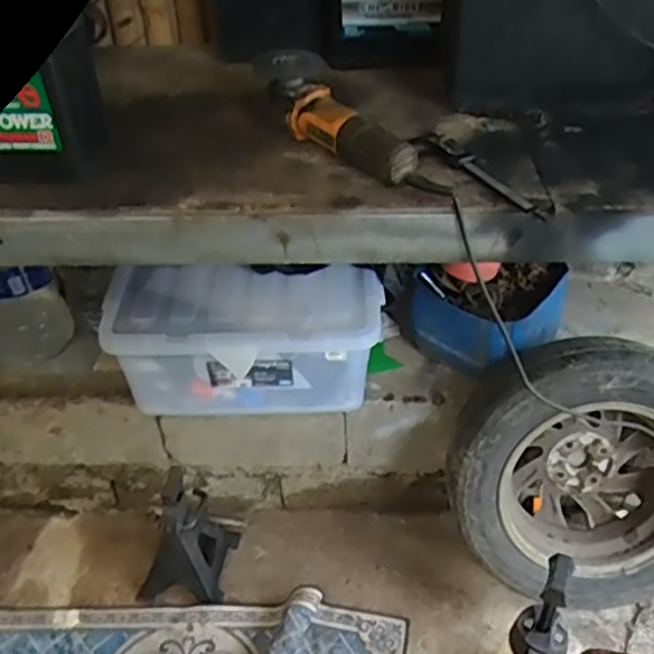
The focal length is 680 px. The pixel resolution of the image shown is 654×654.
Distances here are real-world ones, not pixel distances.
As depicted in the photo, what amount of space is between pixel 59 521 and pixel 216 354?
0.753 metres

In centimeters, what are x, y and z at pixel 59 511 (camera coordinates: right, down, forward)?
(-67.1, 46.3, 171.6)

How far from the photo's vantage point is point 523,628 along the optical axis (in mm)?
1182

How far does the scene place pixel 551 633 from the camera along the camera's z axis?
3.822 feet

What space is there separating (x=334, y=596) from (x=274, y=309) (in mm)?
657

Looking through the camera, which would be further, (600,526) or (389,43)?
(600,526)

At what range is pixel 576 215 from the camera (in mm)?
839

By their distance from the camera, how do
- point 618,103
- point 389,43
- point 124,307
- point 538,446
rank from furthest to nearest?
point 538,446 > point 124,307 > point 389,43 > point 618,103

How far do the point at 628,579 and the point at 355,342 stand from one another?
2.425 ft

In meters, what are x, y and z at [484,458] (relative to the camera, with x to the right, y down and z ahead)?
(0.298, 0.249, 1.295)

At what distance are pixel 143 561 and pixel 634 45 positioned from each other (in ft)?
4.662

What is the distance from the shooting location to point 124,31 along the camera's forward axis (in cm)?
134.8

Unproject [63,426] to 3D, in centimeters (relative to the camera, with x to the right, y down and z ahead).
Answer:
(-59.5, 22.4, 154.3)

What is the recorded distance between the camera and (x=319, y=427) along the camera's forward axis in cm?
151.4

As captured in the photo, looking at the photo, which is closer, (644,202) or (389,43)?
(644,202)

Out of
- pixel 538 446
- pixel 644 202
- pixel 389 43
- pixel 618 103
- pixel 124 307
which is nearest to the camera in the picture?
pixel 644 202

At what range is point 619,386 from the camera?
1.247 m

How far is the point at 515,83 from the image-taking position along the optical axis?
103.2cm

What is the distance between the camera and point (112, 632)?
57.60 inches

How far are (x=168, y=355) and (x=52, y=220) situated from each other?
46.2 cm

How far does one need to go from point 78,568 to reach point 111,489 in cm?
18.9

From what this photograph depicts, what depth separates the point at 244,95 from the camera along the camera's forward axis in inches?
45.11

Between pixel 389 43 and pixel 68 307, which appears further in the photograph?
pixel 68 307
